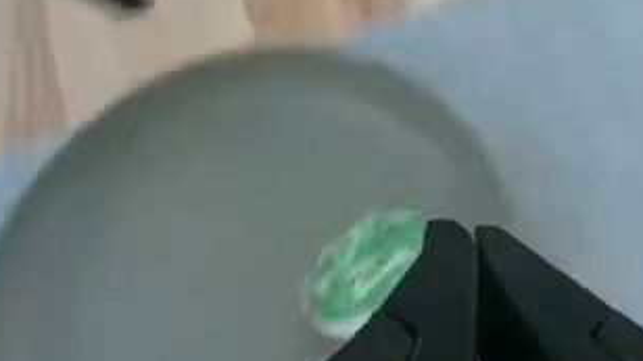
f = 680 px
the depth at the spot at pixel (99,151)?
about 0.275 m

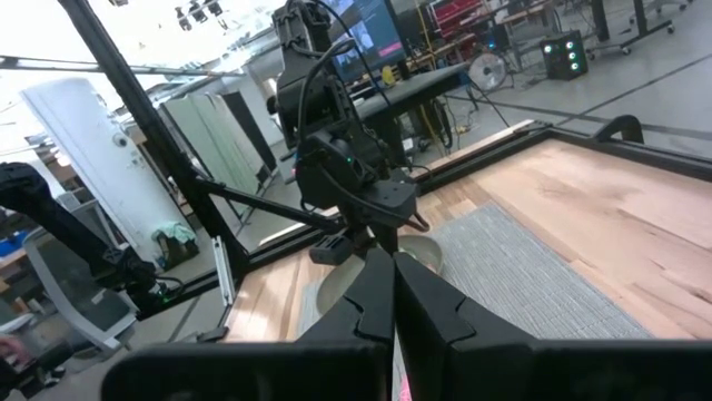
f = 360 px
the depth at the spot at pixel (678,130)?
about 2.160 m

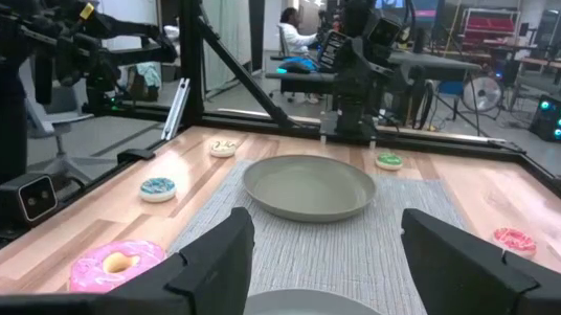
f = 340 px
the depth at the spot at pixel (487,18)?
about 3.915 m

